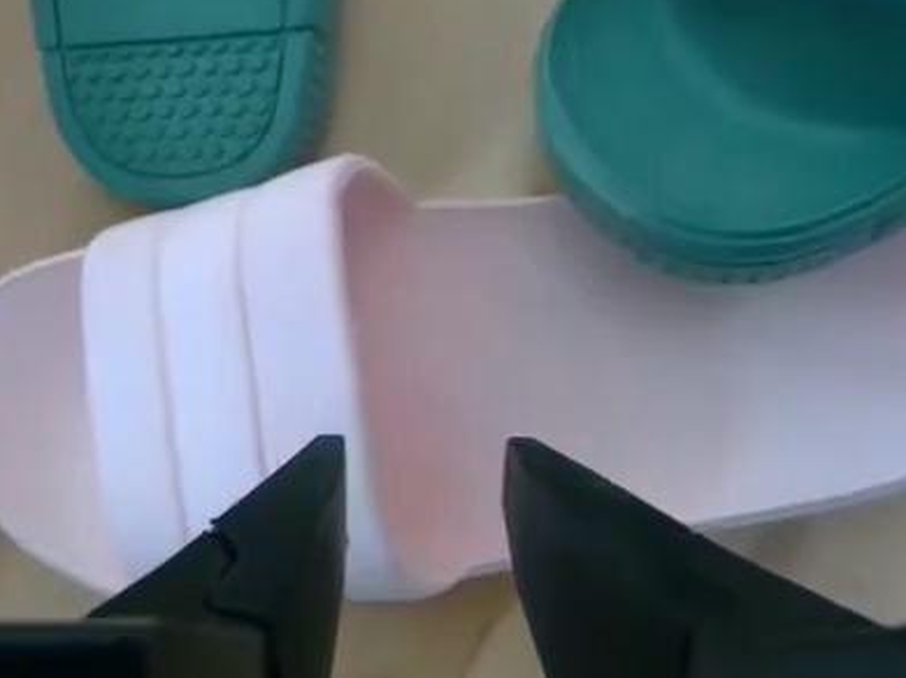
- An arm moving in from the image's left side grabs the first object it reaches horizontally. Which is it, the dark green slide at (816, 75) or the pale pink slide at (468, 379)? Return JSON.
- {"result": "the pale pink slide"}
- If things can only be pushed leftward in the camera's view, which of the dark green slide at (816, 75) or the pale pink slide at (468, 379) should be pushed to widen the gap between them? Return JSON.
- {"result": "the pale pink slide"}
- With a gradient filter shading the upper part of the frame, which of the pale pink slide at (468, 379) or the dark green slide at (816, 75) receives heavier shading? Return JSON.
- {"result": "the dark green slide"}
